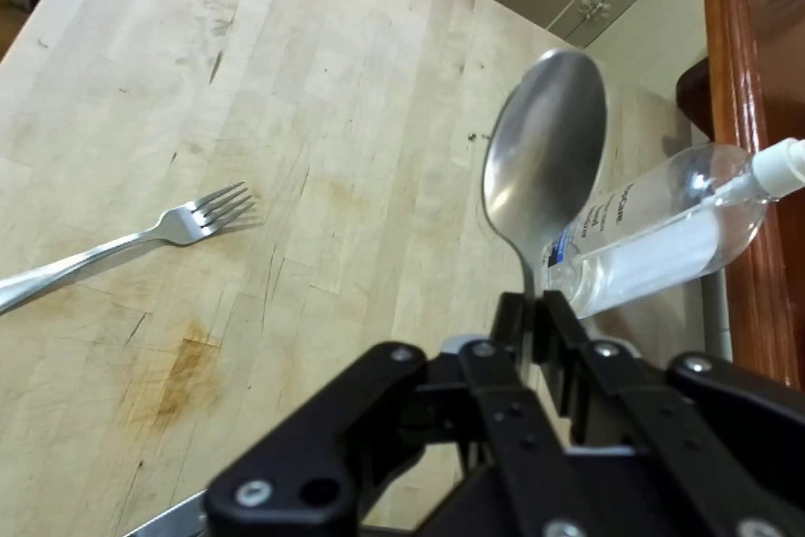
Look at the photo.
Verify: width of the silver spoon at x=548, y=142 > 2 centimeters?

Yes.

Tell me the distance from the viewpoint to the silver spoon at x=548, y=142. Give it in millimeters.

157 millimeters.

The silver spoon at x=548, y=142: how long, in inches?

2.3 inches.

